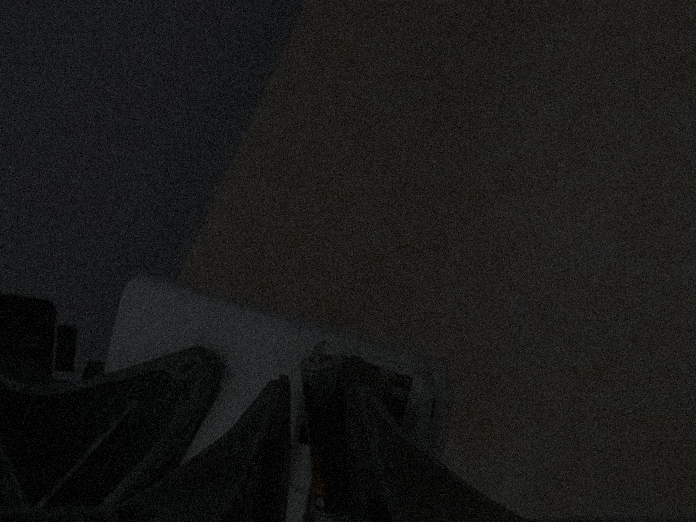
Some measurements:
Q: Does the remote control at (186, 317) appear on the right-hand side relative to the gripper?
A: no
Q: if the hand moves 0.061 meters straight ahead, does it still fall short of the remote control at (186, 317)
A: no
